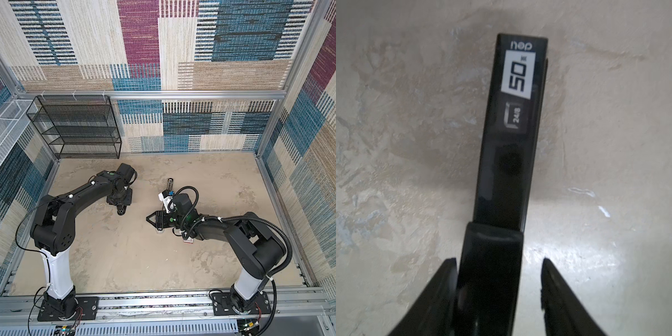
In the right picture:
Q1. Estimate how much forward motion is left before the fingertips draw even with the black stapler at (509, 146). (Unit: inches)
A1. About 0.6 in.

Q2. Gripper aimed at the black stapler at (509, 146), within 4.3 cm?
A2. No.

